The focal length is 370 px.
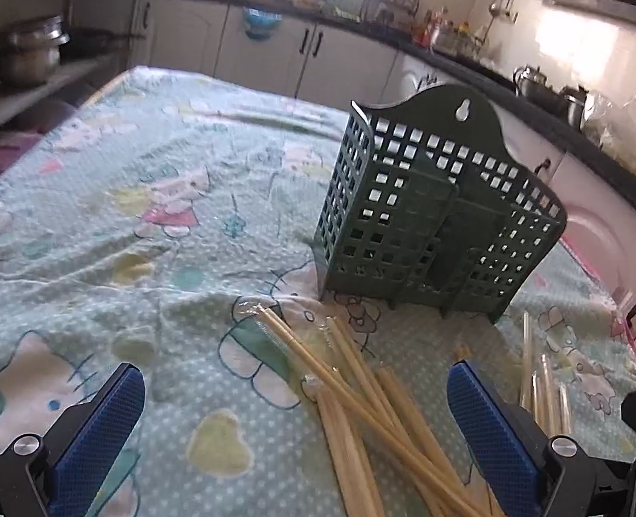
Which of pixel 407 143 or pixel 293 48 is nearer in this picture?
pixel 407 143

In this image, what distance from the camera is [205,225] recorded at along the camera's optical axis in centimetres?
28.7

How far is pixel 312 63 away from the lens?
1602mm

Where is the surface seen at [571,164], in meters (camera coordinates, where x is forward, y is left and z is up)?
(0.640, -0.541, 0.201)

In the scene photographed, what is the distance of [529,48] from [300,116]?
63.09 inches

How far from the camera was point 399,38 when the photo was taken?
67.91 inches

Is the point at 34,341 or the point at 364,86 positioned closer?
the point at 34,341

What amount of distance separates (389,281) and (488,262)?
8.2 cm

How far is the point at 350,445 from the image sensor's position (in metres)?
0.174

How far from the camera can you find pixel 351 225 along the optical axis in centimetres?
23.4

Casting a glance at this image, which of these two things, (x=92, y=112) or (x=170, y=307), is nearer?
(x=170, y=307)

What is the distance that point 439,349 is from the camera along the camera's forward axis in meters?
0.260

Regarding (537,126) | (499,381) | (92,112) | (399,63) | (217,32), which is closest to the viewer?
(499,381)

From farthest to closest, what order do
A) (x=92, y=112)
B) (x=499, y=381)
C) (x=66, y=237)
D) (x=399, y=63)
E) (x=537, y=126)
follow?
1. (x=399, y=63)
2. (x=537, y=126)
3. (x=92, y=112)
4. (x=499, y=381)
5. (x=66, y=237)

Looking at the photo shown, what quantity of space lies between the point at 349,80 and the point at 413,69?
1.148ft

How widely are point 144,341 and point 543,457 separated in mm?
191

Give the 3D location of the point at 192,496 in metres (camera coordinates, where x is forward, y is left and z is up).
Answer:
(0.133, 0.054, -0.105)

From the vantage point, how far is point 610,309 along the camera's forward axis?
1.279 feet

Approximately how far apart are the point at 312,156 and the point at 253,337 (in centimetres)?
29.6

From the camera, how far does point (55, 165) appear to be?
0.288m

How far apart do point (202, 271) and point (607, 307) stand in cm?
50.1

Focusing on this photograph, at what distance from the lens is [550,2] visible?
1225mm

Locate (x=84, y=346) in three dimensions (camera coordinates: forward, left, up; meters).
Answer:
(0.169, 0.125, -0.047)
